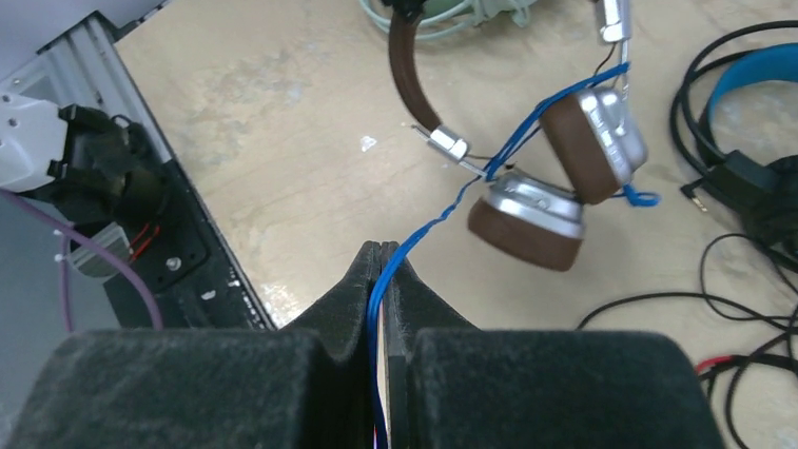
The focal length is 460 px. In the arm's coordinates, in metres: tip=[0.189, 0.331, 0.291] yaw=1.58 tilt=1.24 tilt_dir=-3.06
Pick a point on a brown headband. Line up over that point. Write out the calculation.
Brown headband: pixel (406, 80)
Where the gripper would land: (446, 323)
Gap right in the image ≈ -0.008 m
Gap up in the image ≈ 0.140 m
Image right, in the arm's axes = (cos(yaw), sin(yaw)) = (cos(1.58), sin(1.58)) = (-0.009, 1.000)
Image up, in the arm's axes = (-sin(yaw), cos(yaw)) = (-1.000, -0.009)
Move = gap right · image right + gap up · image up = -0.008 · (-0.009, 1.000) + 0.140 · (-1.000, -0.009) = (-0.140, -0.009) m
Target = tip + move = (0.189, 0.331) + (-0.140, -0.009) = (0.049, 0.322) m
Length of the move = √((-0.140)² + (-0.009)²) = 0.140 m
Already lined up (within 0.02 m)? 0.140 ≥ 0.02, so no
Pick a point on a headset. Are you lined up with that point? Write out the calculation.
Headset: pixel (524, 217)
Where the gripper would land: (446, 323)
Gap right in the image ≈ 0.059 m
Gap up in the image ≈ 0.048 m
Image right, in the arm's axes = (cos(yaw), sin(yaw)) = (cos(1.58), sin(1.58)) = (-0.009, 1.000)
Image up, in the arm's axes = (-sin(yaw), cos(yaw)) = (-1.000, -0.009)
Move = gap right · image right + gap up · image up = 0.059 · (-0.009, 1.000) + 0.048 · (-1.000, -0.009) = (-0.049, 0.059) m
Target = tip + move = (0.189, 0.331) + (-0.049, 0.059) = (0.140, 0.390) m
Length of the move = √((-0.049)² + 0.059²) = 0.077 m
Lined up (within 0.02 m)? 0.077 ≥ 0.02, so no
